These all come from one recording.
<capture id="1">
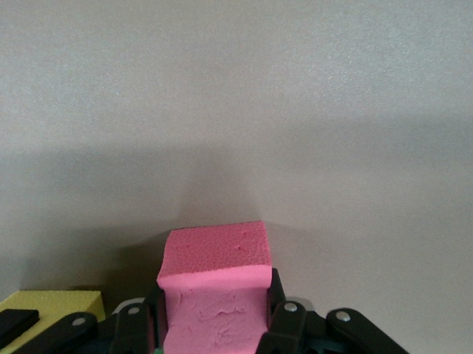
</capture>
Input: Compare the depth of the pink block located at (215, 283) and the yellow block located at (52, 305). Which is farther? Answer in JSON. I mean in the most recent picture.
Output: {"value": "yellow block"}
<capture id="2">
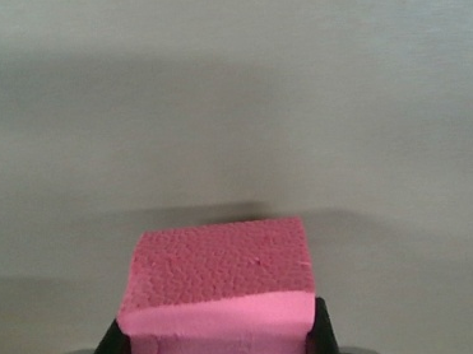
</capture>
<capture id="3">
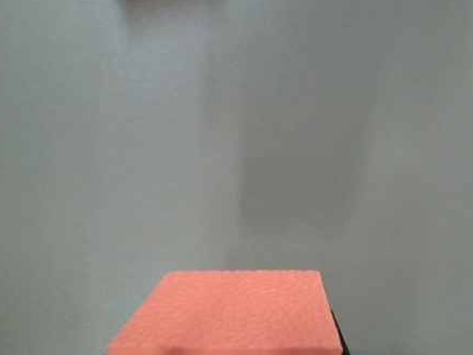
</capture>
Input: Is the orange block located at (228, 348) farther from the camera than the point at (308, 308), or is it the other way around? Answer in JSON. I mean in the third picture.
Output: {"value": "point at (308, 308)"}
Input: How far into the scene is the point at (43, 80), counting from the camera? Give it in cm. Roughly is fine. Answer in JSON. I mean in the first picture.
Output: {"value_cm": 17}
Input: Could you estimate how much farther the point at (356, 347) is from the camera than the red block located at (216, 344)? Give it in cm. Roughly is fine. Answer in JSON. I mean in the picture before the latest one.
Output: {"value_cm": 9}
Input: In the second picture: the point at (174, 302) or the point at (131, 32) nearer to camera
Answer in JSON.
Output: {"value": "point at (174, 302)"}
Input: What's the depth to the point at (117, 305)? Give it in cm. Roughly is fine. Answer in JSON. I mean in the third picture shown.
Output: {"value_cm": 26}
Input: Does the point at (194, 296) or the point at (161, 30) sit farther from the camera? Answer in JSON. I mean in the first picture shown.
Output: {"value": "point at (161, 30)"}
